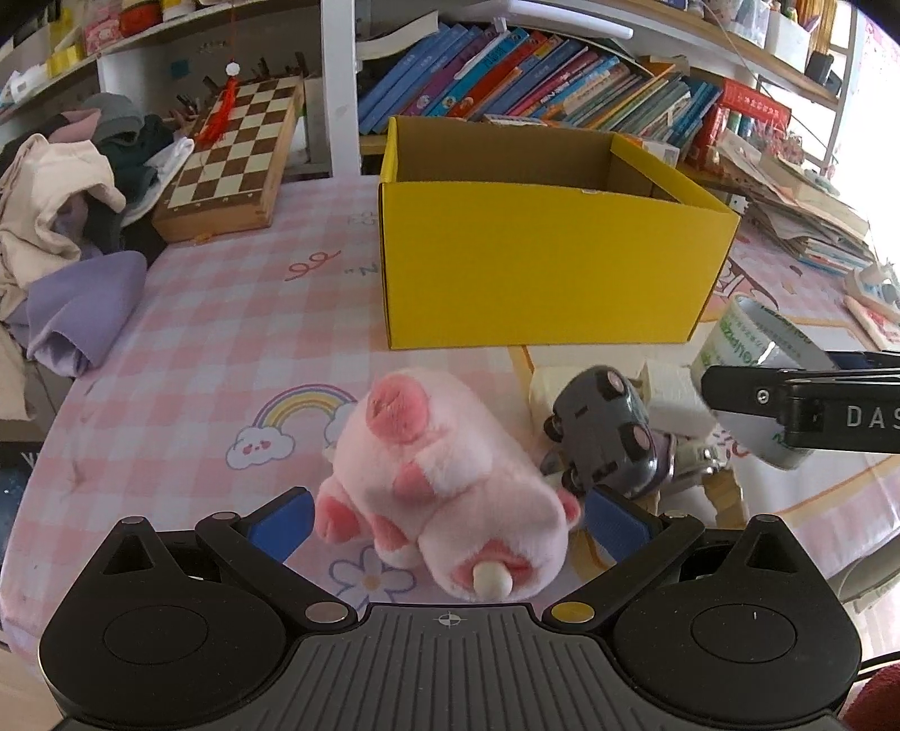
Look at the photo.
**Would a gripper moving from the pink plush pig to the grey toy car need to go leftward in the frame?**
no

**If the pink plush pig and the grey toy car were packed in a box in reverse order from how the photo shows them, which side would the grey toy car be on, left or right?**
left

